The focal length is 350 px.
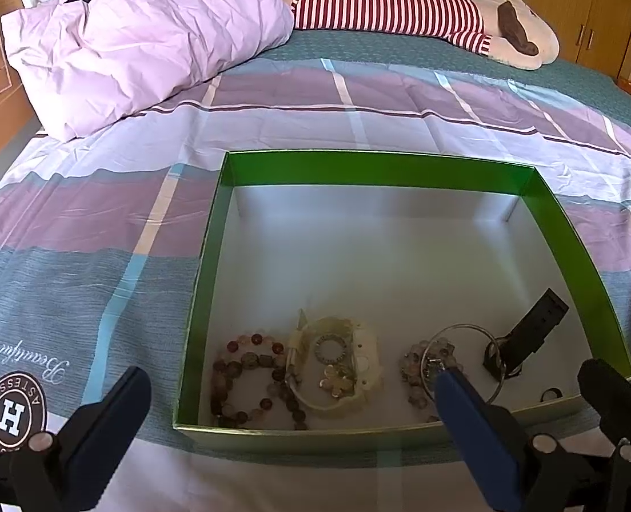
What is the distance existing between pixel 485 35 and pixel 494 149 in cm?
57.0

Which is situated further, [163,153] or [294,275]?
[163,153]

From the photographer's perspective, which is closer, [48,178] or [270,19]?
[48,178]

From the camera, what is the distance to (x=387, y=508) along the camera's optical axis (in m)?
0.167

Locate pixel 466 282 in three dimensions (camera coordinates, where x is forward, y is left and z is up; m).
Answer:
(0.276, -0.127, -0.021)

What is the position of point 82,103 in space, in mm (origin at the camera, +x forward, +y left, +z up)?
(383, 324, 222)

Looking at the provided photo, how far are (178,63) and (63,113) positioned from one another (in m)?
0.189

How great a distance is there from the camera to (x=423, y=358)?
22.0 centimetres

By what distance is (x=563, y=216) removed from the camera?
23.5cm

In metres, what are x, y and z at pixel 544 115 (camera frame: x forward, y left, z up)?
(0.526, -0.440, 0.270)

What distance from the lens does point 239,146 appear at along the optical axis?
391 mm

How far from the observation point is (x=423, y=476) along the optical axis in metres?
0.181

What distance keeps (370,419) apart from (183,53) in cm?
53.4

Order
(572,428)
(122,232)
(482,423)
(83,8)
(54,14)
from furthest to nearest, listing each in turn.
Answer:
(83,8) > (54,14) > (122,232) > (572,428) > (482,423)

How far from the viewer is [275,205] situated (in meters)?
0.299

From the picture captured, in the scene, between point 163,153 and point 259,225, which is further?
point 163,153

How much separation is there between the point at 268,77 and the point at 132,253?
39.4 cm

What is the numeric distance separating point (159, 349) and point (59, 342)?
94 millimetres

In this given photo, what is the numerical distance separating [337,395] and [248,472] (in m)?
0.074

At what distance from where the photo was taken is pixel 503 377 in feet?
0.659

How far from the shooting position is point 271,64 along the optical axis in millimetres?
553

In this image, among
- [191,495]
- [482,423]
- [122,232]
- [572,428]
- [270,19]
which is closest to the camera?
[482,423]

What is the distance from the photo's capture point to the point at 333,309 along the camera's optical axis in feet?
0.841
